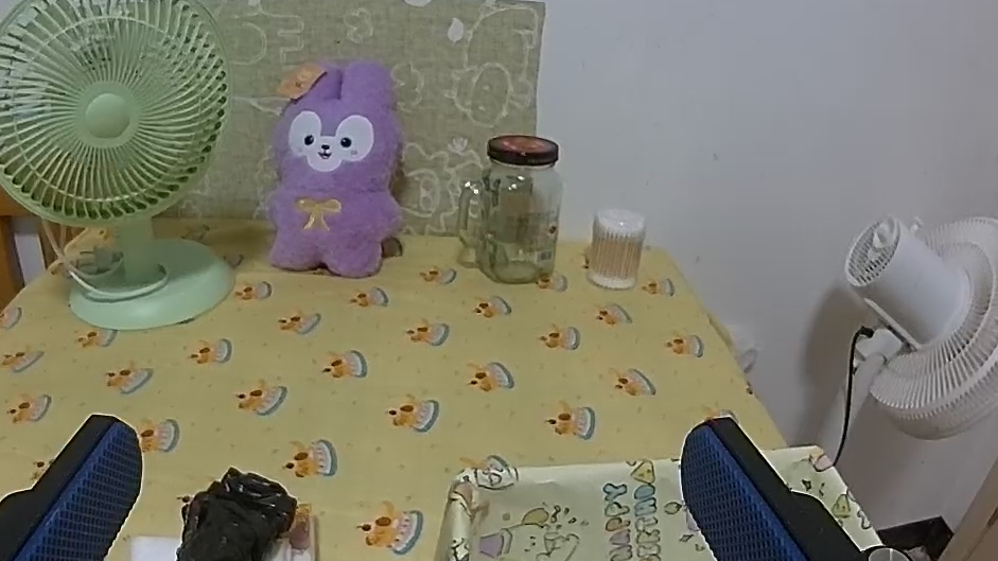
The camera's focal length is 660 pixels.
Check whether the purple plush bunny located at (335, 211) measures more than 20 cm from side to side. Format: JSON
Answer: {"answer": false}
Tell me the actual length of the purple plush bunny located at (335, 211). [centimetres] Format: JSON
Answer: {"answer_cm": 22.5}
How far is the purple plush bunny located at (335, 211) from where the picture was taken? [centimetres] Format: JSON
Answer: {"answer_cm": 65.2}
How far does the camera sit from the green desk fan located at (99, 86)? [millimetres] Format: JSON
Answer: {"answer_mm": 442}
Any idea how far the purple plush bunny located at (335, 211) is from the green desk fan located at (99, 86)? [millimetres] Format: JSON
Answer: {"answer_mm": 277}
